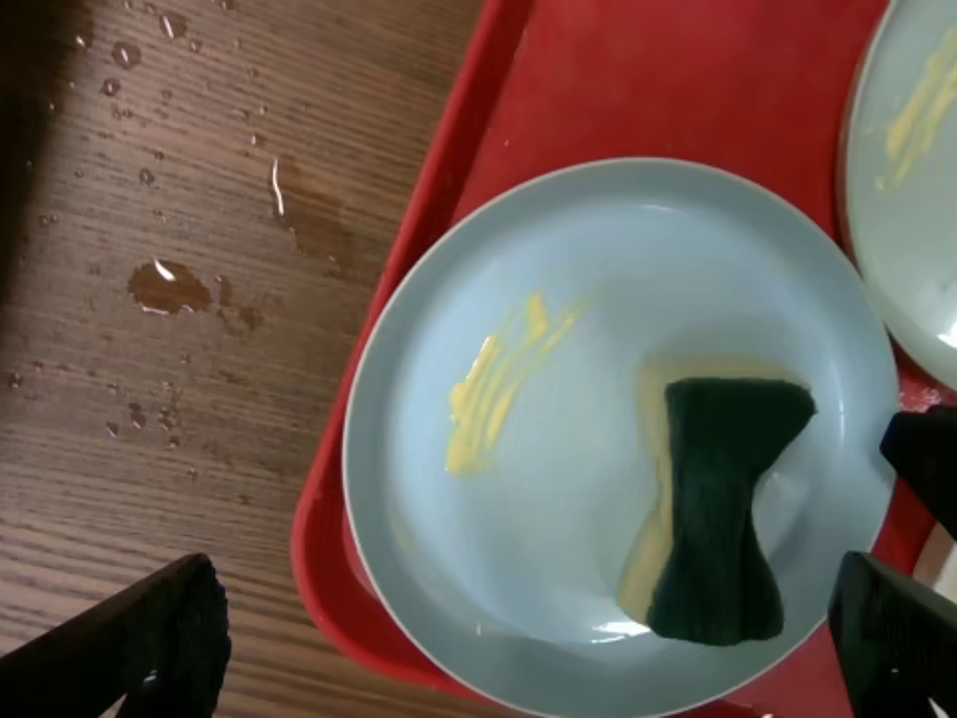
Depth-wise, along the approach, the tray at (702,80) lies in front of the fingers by one hundred sixty-five millimetres.
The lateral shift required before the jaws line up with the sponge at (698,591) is fifty-four millimetres right.
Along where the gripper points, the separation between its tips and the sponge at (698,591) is eighty millimetres.
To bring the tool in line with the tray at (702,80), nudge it right.
